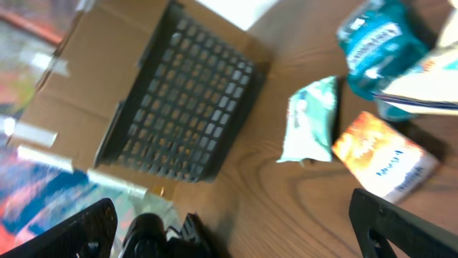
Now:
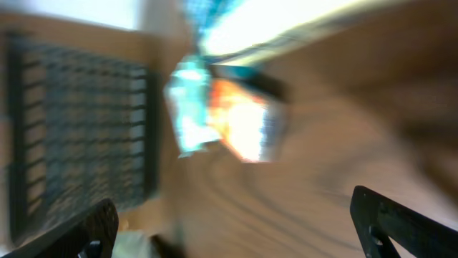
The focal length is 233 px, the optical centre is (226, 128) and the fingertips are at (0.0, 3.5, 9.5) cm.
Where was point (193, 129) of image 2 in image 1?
[302, 141]
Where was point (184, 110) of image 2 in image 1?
[300, 122]
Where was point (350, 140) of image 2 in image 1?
out of view
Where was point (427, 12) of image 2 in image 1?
out of view
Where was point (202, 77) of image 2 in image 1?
[332, 101]
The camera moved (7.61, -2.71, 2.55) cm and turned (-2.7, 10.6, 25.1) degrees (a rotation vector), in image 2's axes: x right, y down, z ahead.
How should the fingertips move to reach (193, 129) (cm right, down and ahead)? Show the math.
In image 1: (302, 141)
Lens distortion: small
Corrected for the turn = (302, 141) rotated by (2.7, -10.6, -25.1) degrees = (254, 107)
Disparity in x = 254 - 193 = 61 px
Pixels from centre = 254 - 226 = 28 px
Depth = (focal length * move right - pixels from centre * move ahead) / disparity = (233 * 7.61 - 28 * 2.55) / 61 = (1773.13 - 71.4) / 61 = 1701.73 / 61 = 27.9 cm
Right of the camera = (x - centre x) * depth / focal length = (193 - 226) * 27.9 / 233 = -4.0 cm
Down from the camera = (y - centre y) * depth / focal length = (129 - 128) * 27.9 / 233 = 0.1 cm
From the fingertips = (right, down, depth) - fingertips = (-4.0, 0.1, 27.9) - (0.0, 3.5, 9.5) = (-4.0, -3.4, 18.4) cm
Would the fingertips close on that exact spot? no
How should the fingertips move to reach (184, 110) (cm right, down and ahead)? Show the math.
In image 1: (300, 122)
Lens distortion: small
Corrected for the turn = (300, 122) rotated by (2.7, -10.6, -25.1) degrees = (245, 91)
Disparity in x = 245 - 184 = 61 px
Pixels from centre = 245 - 226 = 19 px
Depth = (focal length * move right - pixels from centre * move ahead) / disparity = (233 * 7.61 - 19 * 2.55) / 61 = (1773.13 - 48.45) / 61 = 1724.68 / 61 = 28.3 cm
Right of the camera = (x - centre x) * depth / focal length = (184 - 226) * 28.3 / 233 = -5.1 cm
Down from the camera = (y - centre y) * depth / focal length = (110 - 128) * 28.3 / 233 = -2.2 cm
From the fingertips = (right, down, depth) - fingertips = (-5.1, -2.2, 28.3) - (0.0, 3.5, 9.5) = (-5.1, -5.7, 18.8) cm
Would the fingertips close on that exact spot? no
